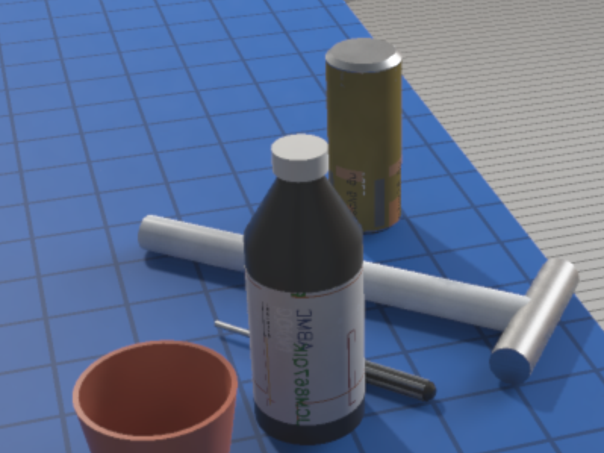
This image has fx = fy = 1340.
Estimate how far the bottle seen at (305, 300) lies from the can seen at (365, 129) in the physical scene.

distance from the can seen at (365, 129) to the bottle seen at (305, 300) is roughly 0.235 meters

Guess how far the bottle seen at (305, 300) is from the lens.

Looking through the camera, the bottle seen at (305, 300) is about 0.723 meters away.

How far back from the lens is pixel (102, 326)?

The z-distance from the camera to pixel (102, 326) is 0.886 meters.

